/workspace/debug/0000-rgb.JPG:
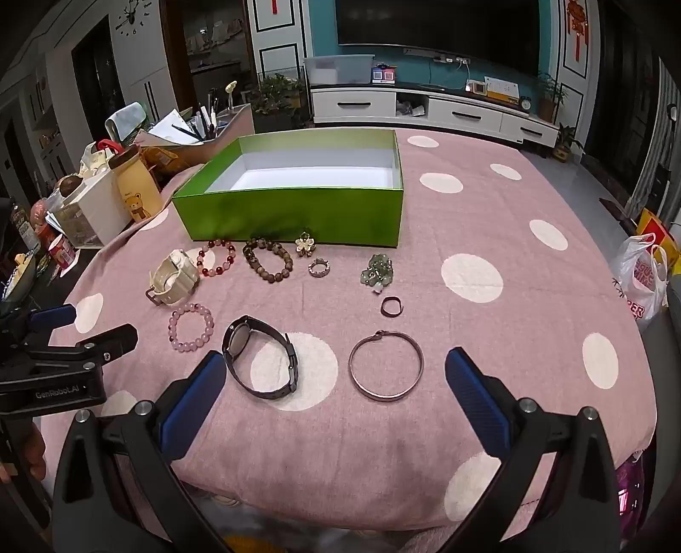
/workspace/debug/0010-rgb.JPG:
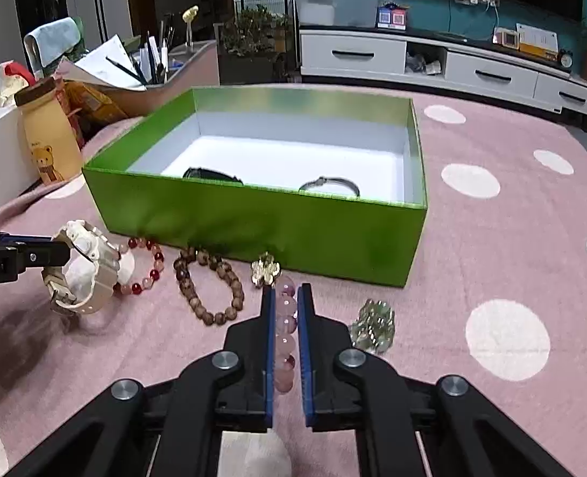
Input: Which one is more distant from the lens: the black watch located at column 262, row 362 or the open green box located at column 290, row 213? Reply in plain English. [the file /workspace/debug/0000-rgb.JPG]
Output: I think the open green box.
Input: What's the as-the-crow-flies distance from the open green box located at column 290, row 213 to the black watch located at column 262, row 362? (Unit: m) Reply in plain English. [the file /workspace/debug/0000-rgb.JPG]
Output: Straight line: 0.155 m.
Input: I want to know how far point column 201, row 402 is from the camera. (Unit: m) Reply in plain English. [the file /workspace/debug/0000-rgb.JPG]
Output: Point column 201, row 402 sits about 0.080 m away.
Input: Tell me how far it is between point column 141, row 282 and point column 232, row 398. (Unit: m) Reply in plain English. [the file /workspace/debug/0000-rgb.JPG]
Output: They're about 0.220 m apart.
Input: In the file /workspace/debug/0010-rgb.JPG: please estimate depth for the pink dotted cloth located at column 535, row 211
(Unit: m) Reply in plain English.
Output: Somewhere near 0.293 m.
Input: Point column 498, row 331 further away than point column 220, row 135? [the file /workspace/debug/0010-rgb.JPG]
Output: nope
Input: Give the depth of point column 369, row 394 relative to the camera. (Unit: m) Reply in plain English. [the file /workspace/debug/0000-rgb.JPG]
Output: Roughly 0.184 m.
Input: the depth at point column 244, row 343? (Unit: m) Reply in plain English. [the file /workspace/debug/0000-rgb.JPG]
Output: It's roughly 0.216 m from the lens.
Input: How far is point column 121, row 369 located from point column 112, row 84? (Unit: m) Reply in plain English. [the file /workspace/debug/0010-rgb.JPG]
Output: Looks like 0.411 m.
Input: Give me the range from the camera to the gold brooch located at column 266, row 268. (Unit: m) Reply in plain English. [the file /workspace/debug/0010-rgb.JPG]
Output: Looks like 0.240 m.
